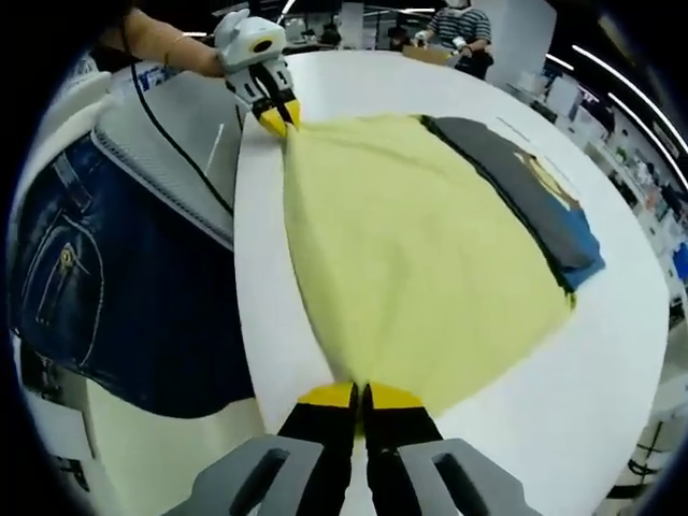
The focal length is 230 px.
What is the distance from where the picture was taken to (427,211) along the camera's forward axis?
0.605 ft

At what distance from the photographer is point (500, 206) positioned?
0.630ft

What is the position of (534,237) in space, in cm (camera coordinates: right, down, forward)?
(18.1, -3.8, 17.6)

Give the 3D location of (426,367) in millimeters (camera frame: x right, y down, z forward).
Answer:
(43, 56, 126)

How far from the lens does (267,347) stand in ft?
0.437

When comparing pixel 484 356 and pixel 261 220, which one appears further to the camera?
pixel 261 220

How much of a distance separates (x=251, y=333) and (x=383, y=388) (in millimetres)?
92

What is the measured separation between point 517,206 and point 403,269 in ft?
0.526

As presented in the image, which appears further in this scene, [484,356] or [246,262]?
[246,262]

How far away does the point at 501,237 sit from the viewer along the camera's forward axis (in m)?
0.173

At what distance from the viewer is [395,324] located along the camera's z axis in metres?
0.139

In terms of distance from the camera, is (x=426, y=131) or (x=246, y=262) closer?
(x=246, y=262)

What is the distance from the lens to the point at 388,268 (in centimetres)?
15.8

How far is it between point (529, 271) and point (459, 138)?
21.2cm

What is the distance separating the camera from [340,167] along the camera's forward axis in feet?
0.700

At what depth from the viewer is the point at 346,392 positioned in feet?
0.311

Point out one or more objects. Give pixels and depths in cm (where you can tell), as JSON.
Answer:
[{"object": "table", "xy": [613, 355]}, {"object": "dark garment", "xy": [532, 199], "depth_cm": 19.9}, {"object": "yellow garment", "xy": [419, 258], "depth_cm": 16.2}]

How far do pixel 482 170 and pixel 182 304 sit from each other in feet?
1.135
